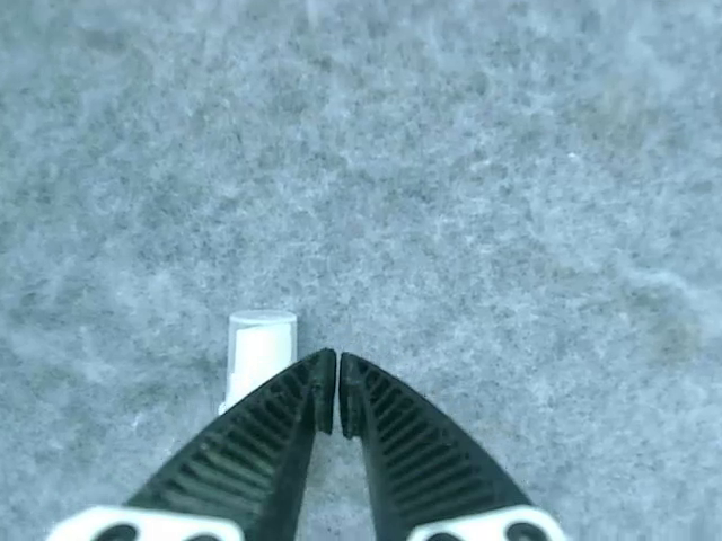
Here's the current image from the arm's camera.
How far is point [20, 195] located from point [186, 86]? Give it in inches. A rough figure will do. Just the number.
2

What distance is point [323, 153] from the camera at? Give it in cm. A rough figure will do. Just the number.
13

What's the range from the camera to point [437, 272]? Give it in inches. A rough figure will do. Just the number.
5

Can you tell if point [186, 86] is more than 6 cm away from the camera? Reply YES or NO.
YES.

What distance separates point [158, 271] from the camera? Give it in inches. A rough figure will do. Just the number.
6

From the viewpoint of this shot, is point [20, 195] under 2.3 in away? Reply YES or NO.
NO.

